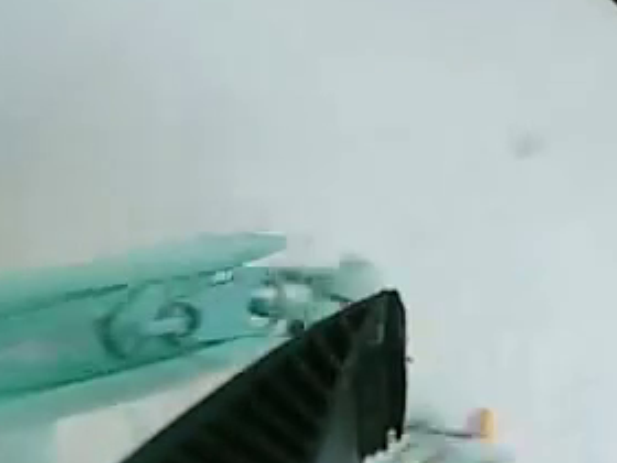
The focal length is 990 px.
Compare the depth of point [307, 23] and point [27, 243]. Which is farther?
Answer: point [307, 23]
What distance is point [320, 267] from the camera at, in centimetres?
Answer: 36.4 cm
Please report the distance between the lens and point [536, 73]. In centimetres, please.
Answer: 41.9 cm
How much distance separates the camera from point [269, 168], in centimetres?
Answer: 37.3 cm
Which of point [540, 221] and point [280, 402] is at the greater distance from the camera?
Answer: point [540, 221]
